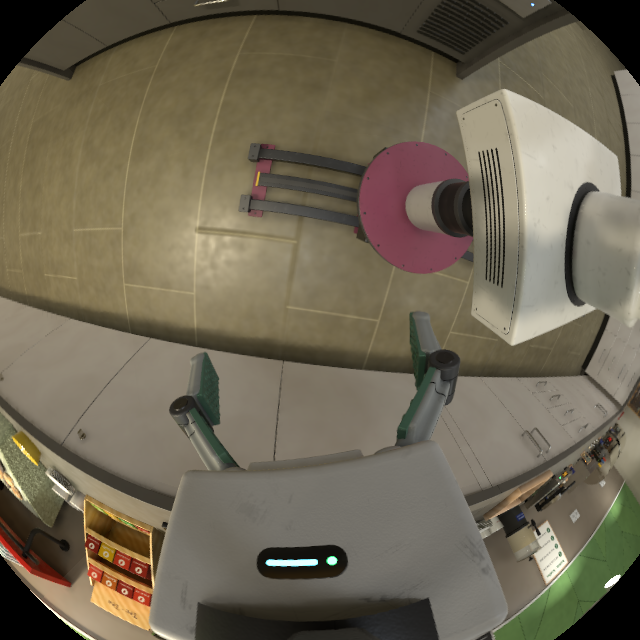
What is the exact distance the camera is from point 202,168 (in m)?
0.79

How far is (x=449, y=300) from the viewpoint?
112.2 cm

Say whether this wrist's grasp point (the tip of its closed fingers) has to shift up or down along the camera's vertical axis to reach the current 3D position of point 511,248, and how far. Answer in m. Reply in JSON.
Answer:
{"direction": "up", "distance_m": 0.098}

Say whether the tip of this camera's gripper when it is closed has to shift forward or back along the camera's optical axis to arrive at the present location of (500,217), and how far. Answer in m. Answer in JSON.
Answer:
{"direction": "forward", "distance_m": 0.043}

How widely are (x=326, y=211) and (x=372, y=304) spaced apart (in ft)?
1.56

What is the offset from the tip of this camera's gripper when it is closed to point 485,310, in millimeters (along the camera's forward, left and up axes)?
(116, -235, 32)

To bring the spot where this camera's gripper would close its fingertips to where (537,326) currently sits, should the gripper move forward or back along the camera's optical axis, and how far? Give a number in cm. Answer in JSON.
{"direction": "forward", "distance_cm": 6.2}

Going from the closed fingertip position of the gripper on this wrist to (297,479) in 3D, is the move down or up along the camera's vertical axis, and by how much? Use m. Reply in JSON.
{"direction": "down", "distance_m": 0.021}

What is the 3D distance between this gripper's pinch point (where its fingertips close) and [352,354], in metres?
1.08

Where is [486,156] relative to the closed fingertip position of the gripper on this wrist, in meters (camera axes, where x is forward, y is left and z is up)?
(0.024, -0.199, 0.206)

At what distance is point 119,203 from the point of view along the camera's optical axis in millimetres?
782

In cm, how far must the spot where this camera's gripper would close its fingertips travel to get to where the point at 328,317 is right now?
96.1

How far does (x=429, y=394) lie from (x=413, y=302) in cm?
111.6

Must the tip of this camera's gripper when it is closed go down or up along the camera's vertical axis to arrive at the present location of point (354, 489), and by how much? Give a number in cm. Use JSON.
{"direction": "down", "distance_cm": 2.1}

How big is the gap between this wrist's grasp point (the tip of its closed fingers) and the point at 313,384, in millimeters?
847

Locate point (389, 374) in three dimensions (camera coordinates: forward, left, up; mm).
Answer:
(1133, -345, -271)

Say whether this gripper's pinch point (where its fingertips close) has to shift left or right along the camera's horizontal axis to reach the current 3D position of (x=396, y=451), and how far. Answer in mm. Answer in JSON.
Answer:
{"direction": "right", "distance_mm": 28}

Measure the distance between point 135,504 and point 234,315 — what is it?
88.7cm

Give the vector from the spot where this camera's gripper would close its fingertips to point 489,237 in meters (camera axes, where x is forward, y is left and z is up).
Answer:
(0.074, -0.217, 0.120)

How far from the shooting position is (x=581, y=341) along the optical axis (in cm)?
143.0
